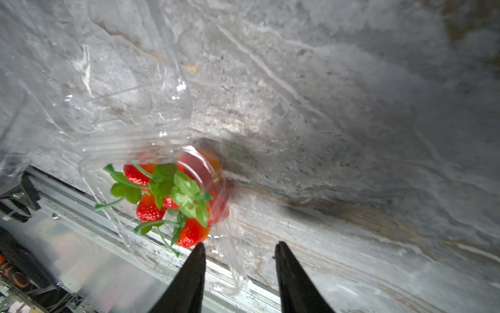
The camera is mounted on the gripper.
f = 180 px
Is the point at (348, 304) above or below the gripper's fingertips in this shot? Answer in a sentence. In the shot, the point at (348, 304) is below the gripper's fingertips.
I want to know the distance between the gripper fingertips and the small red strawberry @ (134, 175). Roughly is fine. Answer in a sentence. The small red strawberry @ (134, 175) is 3 in away.
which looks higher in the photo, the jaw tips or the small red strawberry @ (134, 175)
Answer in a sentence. In the photo, the small red strawberry @ (134, 175) appears higher than the jaw tips.
